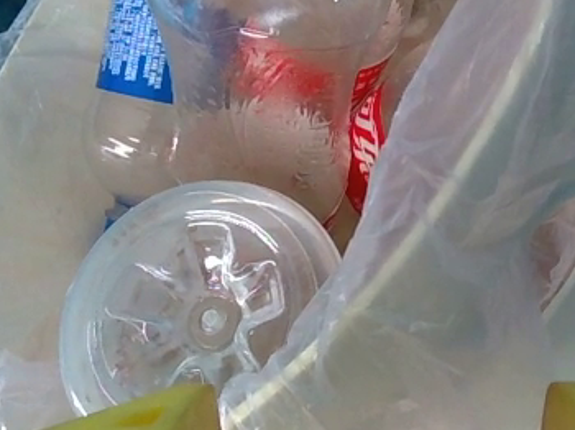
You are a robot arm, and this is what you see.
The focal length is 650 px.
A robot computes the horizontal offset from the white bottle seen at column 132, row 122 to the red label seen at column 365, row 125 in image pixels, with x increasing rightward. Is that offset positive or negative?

positive

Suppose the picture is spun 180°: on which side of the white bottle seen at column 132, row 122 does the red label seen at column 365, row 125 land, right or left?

left

